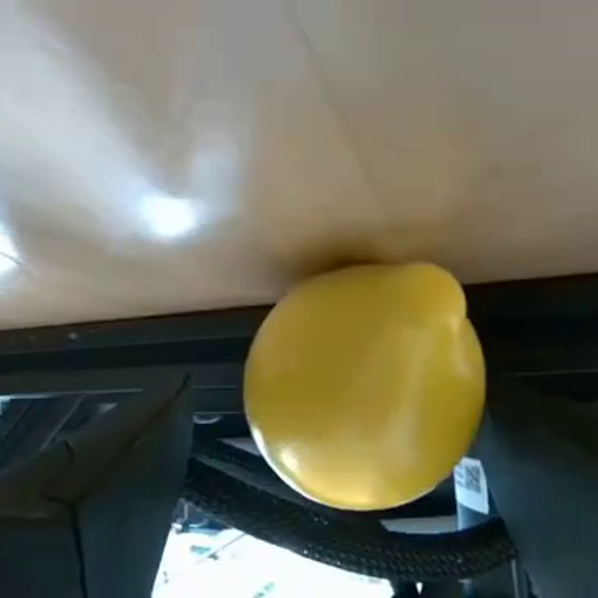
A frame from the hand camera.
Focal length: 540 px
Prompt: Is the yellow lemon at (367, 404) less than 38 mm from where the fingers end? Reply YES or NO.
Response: YES

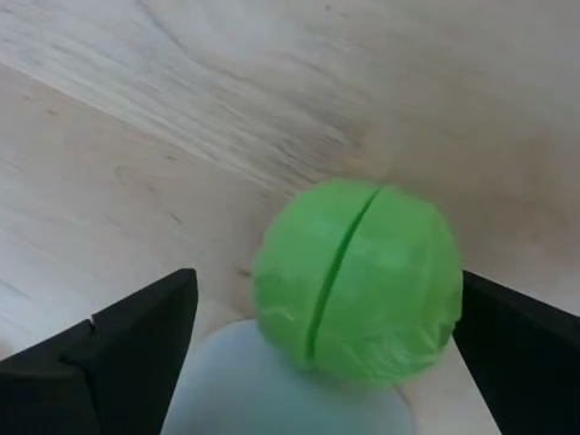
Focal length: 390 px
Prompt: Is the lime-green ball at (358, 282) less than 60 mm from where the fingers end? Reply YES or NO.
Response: YES

